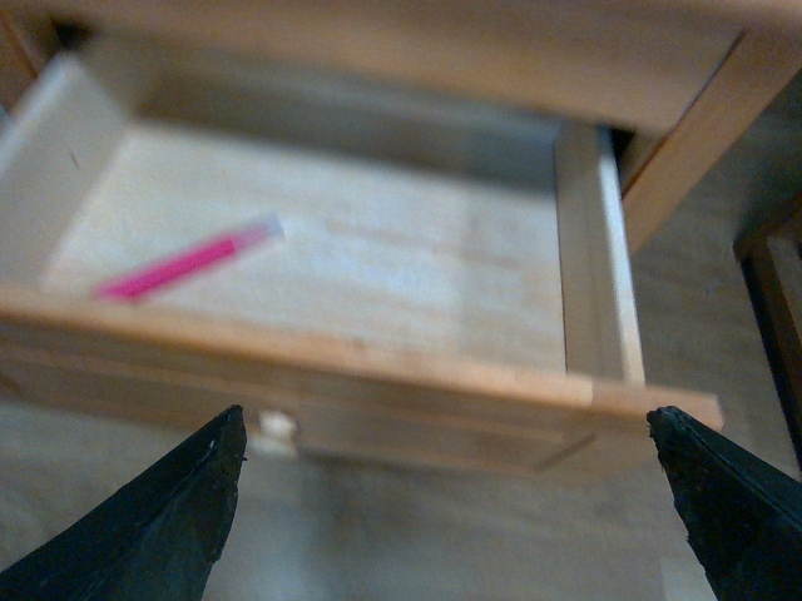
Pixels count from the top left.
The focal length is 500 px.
[request] How far in the gripper's pointing direction does the drawer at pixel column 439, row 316 lie beyond the fingertips? I need it in cm. Reply in plain English.
[reply] Around 19.9 centimeters forward.
